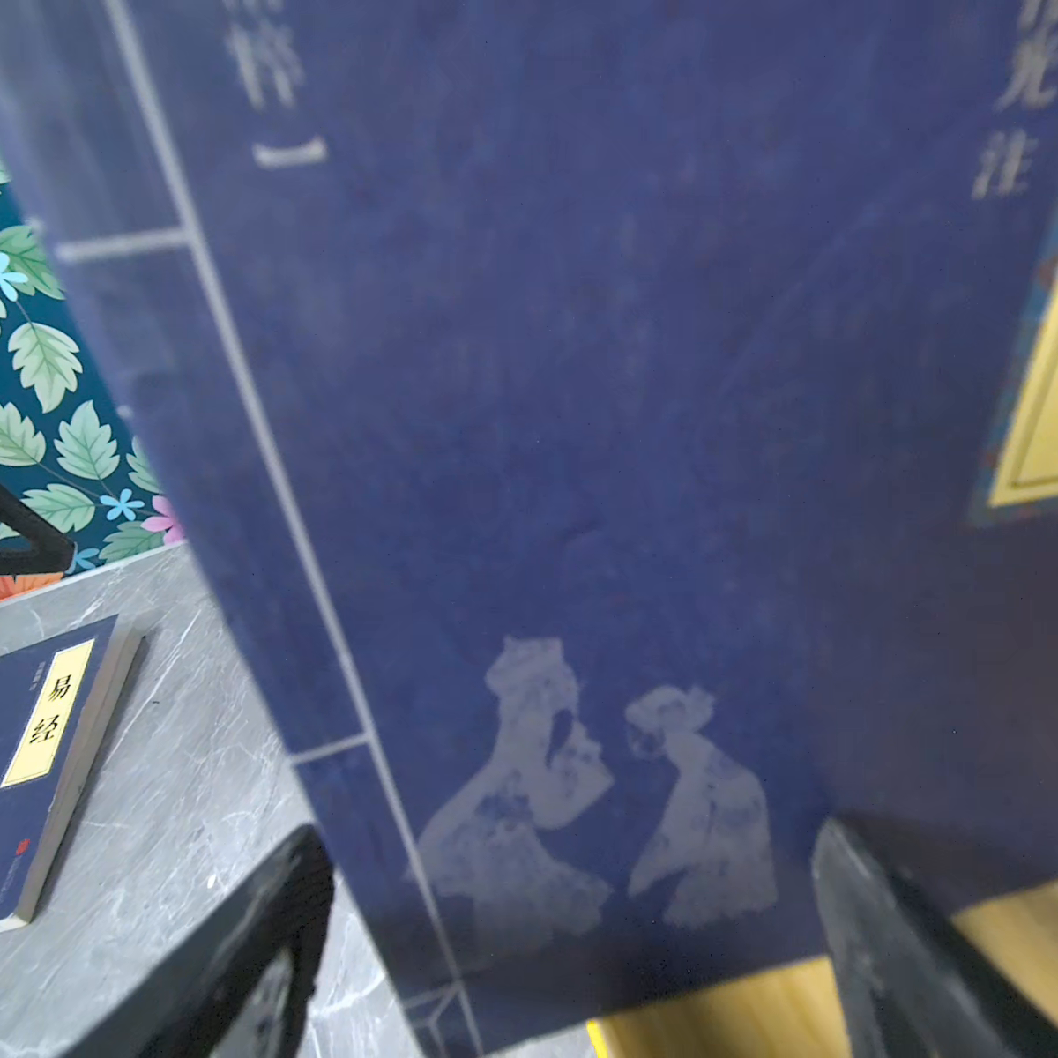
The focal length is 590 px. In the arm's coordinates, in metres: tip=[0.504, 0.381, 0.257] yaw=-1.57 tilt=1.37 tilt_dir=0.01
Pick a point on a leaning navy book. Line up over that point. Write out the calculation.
Leaning navy book: pixel (596, 413)
Going straight down, the gripper lands at: (556, 850)
Gap right in the picture ≈ 0.007 m
Gap up in the picture ≈ 0.007 m
Picture right, in the arm's axes = (cos(yaw), sin(yaw)) = (cos(-1.57), sin(-1.57)) = (0.001, -1.000)
Picture up, in the arm's axes = (-sin(yaw), cos(yaw)) = (1.000, 0.001)
Move = gap right · picture right + gap up · picture up = 0.007 · (0.001, -1.000) + 0.007 · (1.000, 0.001) = (0.007, -0.007) m
Target = tip + move = (0.504, 0.381) + (0.007, -0.007) = (0.511, 0.374) m
Distance to move = √(0.007² + (-0.007)²) = 0.010 m
Lined up before moving (within 0.02 m)? 0.010 < 0.02, so yes
